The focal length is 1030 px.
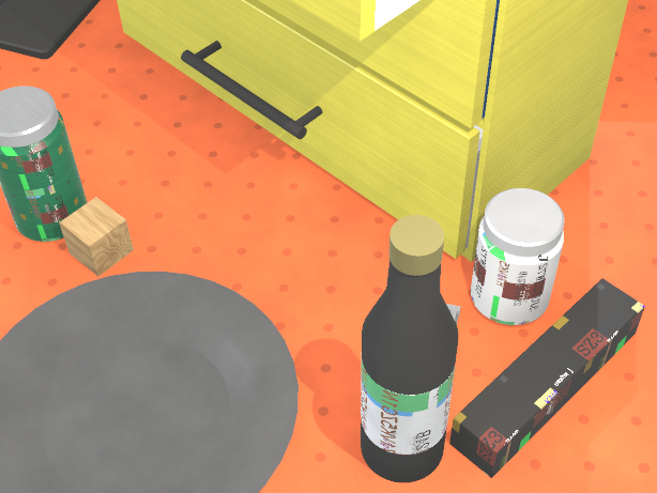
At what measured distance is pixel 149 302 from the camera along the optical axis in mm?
814

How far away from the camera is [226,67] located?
938mm

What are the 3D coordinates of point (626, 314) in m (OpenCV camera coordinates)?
(0.222, 0.051, 0.769)

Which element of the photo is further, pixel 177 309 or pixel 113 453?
pixel 177 309

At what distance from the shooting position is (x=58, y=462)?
0.735 m

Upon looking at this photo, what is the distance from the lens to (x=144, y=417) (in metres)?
0.758

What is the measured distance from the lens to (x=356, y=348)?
2.622 feet

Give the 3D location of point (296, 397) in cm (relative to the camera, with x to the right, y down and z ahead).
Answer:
(-2.3, 10.9, 74.4)

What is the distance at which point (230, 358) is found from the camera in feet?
2.577

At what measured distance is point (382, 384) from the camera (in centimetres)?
63.8

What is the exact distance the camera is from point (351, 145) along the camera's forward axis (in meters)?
0.861

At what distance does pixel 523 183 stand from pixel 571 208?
0.070 meters

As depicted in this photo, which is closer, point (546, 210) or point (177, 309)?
point (546, 210)

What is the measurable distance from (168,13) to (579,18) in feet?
1.292

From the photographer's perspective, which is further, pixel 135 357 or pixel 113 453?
pixel 135 357

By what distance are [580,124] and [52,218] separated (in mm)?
447

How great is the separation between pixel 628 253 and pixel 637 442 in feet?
0.586

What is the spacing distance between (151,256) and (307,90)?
7.50 inches

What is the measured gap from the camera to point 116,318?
2.657 feet

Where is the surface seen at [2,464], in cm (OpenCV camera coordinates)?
(-22.8, 15.3, 72.3)

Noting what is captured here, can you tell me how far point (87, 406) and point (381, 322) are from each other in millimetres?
270
